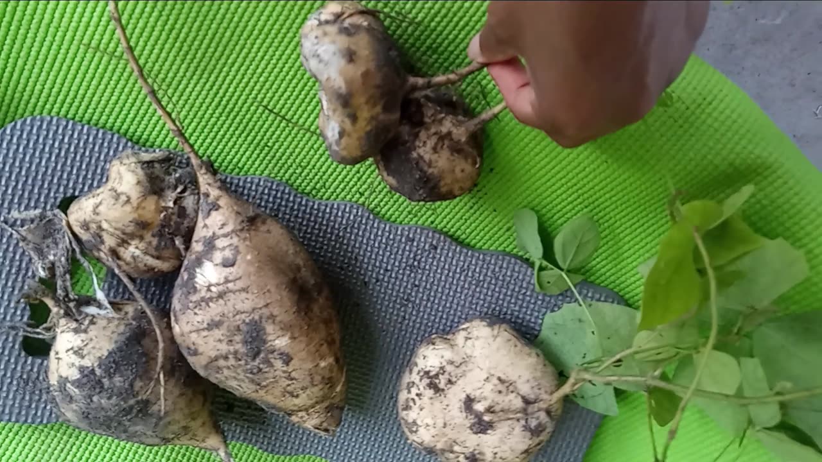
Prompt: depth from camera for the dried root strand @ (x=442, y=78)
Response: About 48.1 cm.

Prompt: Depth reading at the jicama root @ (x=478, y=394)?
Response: About 50.7 cm.

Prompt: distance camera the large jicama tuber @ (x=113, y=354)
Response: About 49.7 cm.

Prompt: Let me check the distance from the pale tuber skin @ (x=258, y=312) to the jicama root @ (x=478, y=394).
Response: About 12.3 cm.

